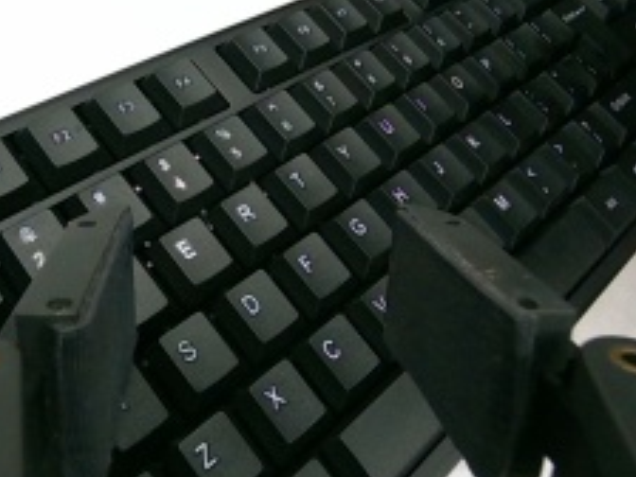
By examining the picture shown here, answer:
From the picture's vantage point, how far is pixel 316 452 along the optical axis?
5.31 inches

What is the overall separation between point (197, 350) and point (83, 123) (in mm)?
65

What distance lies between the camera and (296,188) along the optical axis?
0.16m

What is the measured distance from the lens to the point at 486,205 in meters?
0.19

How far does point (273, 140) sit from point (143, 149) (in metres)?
0.04

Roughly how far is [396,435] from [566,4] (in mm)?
196

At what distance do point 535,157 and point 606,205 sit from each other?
26 millimetres

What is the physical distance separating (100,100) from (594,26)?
20.2 centimetres

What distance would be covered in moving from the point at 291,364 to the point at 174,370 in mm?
26

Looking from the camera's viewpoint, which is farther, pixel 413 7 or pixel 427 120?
pixel 413 7

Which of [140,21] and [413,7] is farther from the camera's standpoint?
[413,7]

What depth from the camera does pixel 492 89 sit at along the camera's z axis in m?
0.21

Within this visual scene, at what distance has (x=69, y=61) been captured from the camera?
0.583ft

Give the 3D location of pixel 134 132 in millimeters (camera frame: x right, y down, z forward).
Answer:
(-45, -26, 146)

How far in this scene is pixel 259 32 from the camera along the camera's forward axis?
0.594 feet

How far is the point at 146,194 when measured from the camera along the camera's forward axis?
0.476 feet

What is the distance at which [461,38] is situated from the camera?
0.22 meters

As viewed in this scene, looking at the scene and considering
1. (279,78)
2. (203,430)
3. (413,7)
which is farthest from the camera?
(413,7)

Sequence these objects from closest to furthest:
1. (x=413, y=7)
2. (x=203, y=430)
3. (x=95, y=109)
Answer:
1. (x=203, y=430)
2. (x=95, y=109)
3. (x=413, y=7)

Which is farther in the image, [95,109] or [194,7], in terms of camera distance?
[194,7]

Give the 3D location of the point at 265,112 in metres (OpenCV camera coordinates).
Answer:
(-0.015, -0.035, 0.168)

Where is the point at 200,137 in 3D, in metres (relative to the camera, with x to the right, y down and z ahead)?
(-0.031, -0.026, 0.156)

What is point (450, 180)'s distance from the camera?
185 mm
